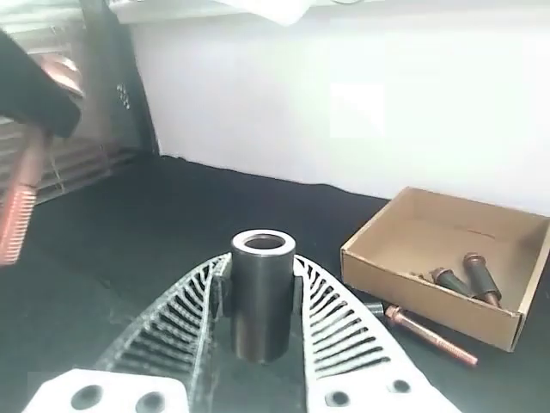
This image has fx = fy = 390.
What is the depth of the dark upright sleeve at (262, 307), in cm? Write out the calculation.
True size ≈ 4.3 cm
Opposite edges: (261, 362), (264, 230)
Apparent size = √((264 − 261)² + (362 − 230)²) = 132 px
Distance = focal length × true size ÷ apparent size = 390 × 4.3 ÷ 132 = 12.7 cm
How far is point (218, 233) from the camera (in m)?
0.488
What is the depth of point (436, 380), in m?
0.282
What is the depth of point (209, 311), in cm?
10.1
